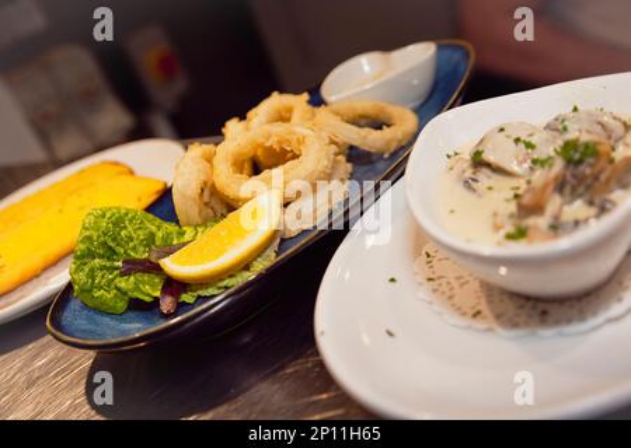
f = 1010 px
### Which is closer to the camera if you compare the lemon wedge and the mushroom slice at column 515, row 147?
the mushroom slice

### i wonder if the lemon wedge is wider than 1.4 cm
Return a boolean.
true

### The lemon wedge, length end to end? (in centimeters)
6.9 cm

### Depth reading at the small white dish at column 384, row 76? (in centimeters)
65.7 cm

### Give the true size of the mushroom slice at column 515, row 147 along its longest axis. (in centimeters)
4.0 cm

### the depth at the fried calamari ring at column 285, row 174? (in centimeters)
57.5 cm

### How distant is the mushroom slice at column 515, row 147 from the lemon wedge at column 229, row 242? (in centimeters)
15.9 cm

